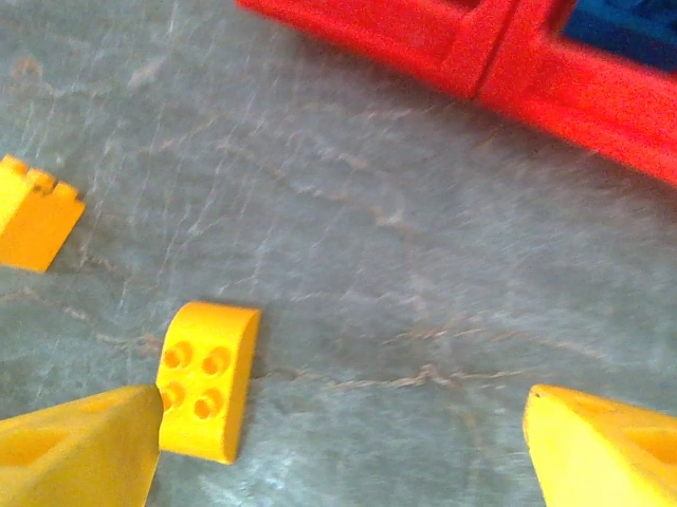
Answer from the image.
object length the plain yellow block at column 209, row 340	6.0cm
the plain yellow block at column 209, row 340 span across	3.5cm
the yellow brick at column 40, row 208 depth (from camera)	18.5cm
